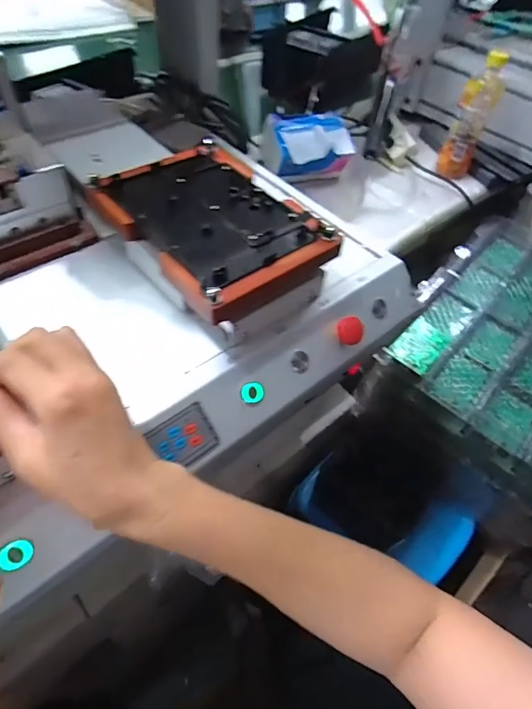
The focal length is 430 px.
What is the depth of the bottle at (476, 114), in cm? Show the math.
Edge pixels: (500, 50), (445, 177)
Real size ≈ 26.3 cm
Size in the image = sqrt((500 - 445)^2 + (177 - 50)^2) = 138 px
Distance = focal length * real size / size in the image = 430 * 26.3 / 138 = 81.9 cm
